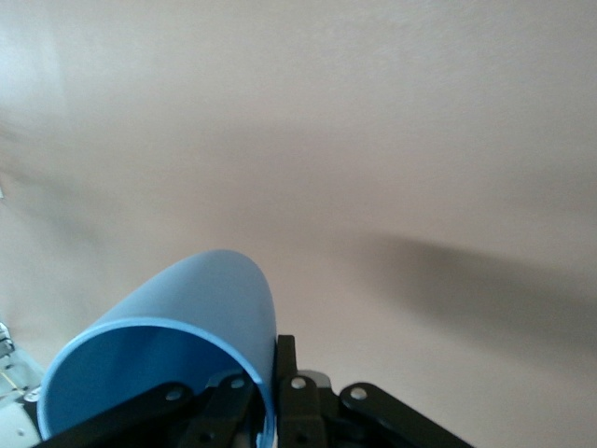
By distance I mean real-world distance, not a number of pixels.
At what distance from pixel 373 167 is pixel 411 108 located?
5.6 centimetres

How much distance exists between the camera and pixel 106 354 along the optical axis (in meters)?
0.153

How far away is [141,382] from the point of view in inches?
6.60

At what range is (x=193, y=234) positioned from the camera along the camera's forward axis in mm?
479

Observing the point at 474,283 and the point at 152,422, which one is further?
the point at 474,283

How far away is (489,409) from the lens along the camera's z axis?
1.025ft

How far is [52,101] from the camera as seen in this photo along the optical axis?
0.587 m

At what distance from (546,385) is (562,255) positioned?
0.362 feet

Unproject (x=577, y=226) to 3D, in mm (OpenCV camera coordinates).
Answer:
(184, 1, 238)

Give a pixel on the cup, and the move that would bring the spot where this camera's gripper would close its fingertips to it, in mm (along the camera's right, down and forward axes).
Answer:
(176, 346), offset (-55, 4, 25)

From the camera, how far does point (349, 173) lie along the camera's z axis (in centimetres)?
32.2

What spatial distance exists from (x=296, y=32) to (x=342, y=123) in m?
0.089

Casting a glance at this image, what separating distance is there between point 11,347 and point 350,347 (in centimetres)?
132.3

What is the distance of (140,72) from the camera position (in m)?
0.442

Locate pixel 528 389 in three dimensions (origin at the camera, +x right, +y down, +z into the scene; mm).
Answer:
(183, 132, 288)

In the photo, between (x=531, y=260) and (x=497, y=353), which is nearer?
(x=531, y=260)

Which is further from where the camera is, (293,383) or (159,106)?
(159,106)

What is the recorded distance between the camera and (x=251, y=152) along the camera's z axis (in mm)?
379
